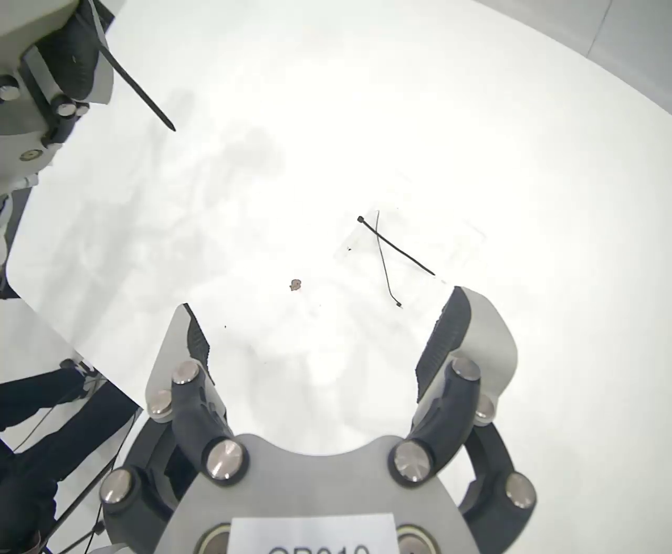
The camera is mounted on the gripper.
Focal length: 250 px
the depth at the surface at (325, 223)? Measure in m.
0.273 m
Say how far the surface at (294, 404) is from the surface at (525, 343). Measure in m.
0.243 m
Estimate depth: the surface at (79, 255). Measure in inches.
12.6 in
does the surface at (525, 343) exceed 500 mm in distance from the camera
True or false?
false
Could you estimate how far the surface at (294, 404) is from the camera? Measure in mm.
278 mm
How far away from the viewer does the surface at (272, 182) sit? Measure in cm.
28.1 cm
